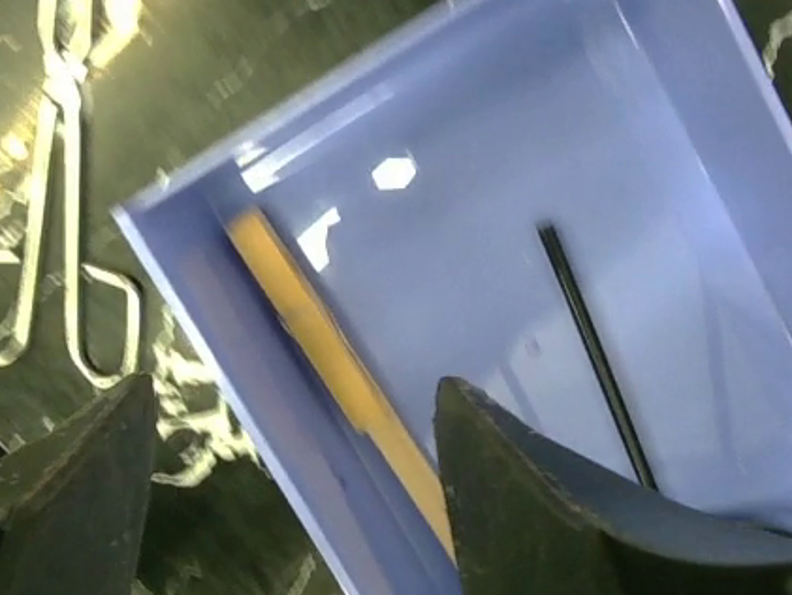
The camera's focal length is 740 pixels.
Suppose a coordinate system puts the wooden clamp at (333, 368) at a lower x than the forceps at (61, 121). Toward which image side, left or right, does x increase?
left

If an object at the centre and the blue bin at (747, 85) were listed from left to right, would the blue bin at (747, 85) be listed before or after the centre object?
after

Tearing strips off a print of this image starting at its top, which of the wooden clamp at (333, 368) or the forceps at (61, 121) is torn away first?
the forceps

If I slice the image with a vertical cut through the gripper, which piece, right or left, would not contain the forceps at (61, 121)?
right

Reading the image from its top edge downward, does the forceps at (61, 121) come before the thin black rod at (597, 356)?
yes

